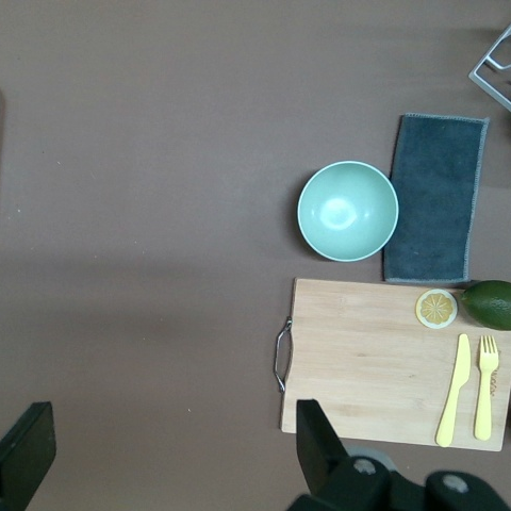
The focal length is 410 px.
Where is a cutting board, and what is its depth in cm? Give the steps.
Position in the image: (377, 367)
Edge pixels: (393, 441), (408, 285)
Size in pixels = sqrt((408 - 393)**2 + (441 - 285)**2) = 157 px
True size ~ 23.7 cm
Depth = focal length * true size / size in pixels = 410 * 23.7 / 157 = 61.9 cm
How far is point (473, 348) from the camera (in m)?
0.596
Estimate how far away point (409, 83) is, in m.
0.578
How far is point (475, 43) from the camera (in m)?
0.569
